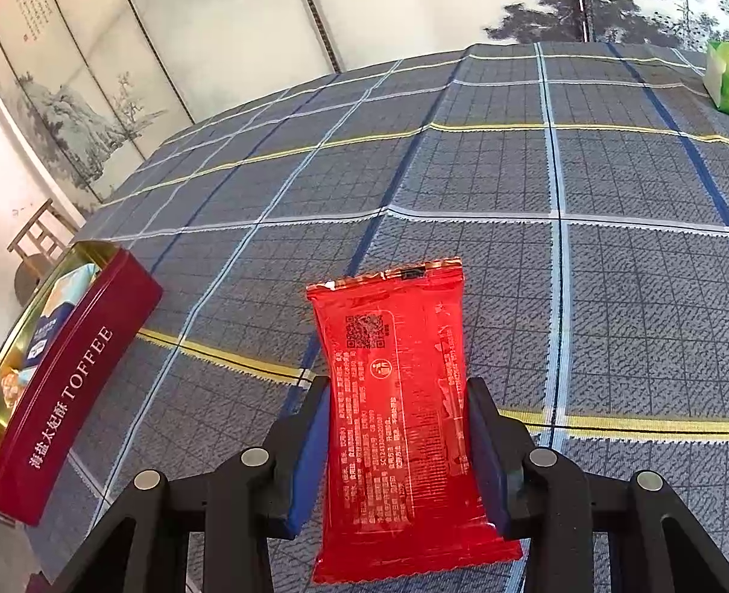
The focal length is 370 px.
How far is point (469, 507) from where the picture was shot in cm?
9.4

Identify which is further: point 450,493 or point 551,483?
point 450,493

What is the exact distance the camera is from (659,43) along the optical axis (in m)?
0.374

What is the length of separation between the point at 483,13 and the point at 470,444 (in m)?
0.676

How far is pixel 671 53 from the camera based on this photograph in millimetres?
275

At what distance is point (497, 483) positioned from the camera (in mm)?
72

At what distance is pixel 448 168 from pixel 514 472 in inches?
8.04

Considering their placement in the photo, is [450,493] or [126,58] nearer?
[450,493]

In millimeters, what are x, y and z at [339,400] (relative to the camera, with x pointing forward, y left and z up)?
(113, 8, -33)

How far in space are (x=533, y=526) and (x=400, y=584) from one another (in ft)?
0.200

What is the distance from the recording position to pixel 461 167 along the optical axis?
0.228 m

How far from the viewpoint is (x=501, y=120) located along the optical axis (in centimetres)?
25.5

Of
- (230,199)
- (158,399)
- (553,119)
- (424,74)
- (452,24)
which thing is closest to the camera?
(158,399)

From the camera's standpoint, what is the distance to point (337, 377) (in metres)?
0.117

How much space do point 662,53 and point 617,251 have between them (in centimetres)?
41.5

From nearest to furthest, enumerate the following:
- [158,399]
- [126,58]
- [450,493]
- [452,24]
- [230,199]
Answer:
[450,493]
[158,399]
[230,199]
[452,24]
[126,58]

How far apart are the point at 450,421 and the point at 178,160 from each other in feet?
1.956

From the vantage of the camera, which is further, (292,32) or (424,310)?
(292,32)

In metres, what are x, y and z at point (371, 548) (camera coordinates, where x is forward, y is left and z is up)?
(0.092, -0.001, -0.075)

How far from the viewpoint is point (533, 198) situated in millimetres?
184

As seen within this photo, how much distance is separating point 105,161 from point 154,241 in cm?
141.3

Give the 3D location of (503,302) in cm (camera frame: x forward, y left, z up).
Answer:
(15.1, -5.9, -0.3)

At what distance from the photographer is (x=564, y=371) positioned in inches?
4.74
